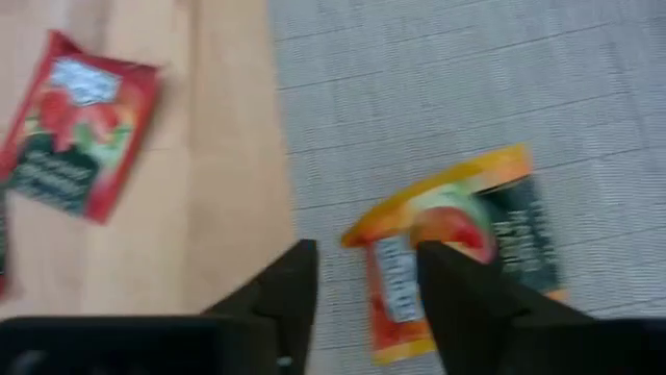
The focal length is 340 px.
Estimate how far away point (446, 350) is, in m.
0.083
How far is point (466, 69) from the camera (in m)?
0.144
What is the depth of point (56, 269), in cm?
15.1
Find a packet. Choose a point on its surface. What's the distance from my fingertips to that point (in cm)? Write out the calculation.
Where the fingertips would meet: at (368, 245), depth ~ 10.9 cm
Packet: at (81, 119), depth ~ 15.6 cm
Ahead = object depth - fingertip depth = 15.6 - 10.9 = 4.7 cm
Right of the fingertips ~ -13.0 cm
Down from the fingertips ~ -5.1 cm
Total distance = sqrt(ahead**2 + right**2 + down**2) = sqrt(4.7**2 + (-13.0)**2 + (-5.1)**2) = 14.7 cm
